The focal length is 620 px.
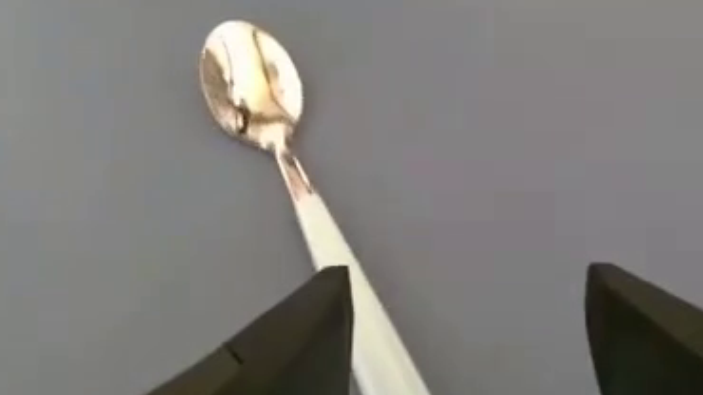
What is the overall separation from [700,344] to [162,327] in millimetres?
136

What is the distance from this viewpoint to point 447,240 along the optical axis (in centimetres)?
17.4

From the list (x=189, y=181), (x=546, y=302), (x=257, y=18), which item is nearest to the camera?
(x=546, y=302)

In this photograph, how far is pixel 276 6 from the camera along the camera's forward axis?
0.226m

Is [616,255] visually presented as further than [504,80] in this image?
No

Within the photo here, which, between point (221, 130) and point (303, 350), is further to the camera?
point (221, 130)

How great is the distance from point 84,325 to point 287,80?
3.65 inches

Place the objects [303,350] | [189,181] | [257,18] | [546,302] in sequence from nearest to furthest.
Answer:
[303,350], [546,302], [189,181], [257,18]

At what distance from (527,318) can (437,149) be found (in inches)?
2.31

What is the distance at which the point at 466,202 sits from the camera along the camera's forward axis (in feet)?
0.591

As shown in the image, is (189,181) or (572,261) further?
(189,181)

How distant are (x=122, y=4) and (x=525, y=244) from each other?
0.168 m

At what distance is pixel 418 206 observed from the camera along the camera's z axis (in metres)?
0.181

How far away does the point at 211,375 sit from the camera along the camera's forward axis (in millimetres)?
70

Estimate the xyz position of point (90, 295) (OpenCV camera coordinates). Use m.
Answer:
(-0.071, 0.027, 0.176)

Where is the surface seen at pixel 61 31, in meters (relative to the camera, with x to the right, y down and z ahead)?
(-0.102, -0.059, 0.228)

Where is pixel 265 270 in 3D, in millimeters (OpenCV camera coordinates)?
(-24, 20, 175)

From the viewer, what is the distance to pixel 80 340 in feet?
0.555

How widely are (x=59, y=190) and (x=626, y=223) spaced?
16.8cm

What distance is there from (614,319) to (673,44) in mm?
153

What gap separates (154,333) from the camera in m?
0.169

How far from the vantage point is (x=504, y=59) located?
0.675ft

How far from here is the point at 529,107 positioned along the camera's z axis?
195 millimetres
